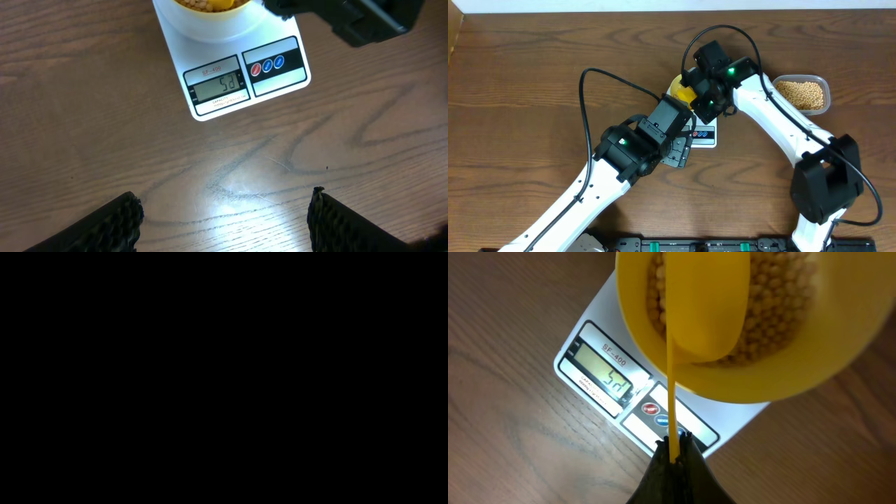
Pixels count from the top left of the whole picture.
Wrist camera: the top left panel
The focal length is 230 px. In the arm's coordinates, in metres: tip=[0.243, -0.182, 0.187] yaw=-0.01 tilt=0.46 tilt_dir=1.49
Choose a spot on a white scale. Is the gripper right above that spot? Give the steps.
White scale: at (238, 77)
Going straight down, the gripper lands at: (219, 152)
Error right in the picture ~ 0.021 m
Error up in the picture ~ 0.092 m
Picture right, in the arm's axes = (cos(yaw), sin(yaw)) = (cos(-0.01), sin(-0.01)) = (1.000, -0.010)
Picture up, in the arm's axes = (-sin(yaw), cos(yaw)) = (0.010, 1.000)
Move = error right * picture right + error up * picture up = 0.021 * (1.000, -0.010) + 0.092 * (0.010, 1.000) = (0.022, 0.092) m
Goal = tip + move = (0.243, -0.182) + (0.022, 0.092) = (0.265, -0.090) m
Length of the move = sqrt(0.022**2 + 0.092**2) = 0.095 m
Lined up (within 0.02 m)? 0.095 >= 0.02, so no
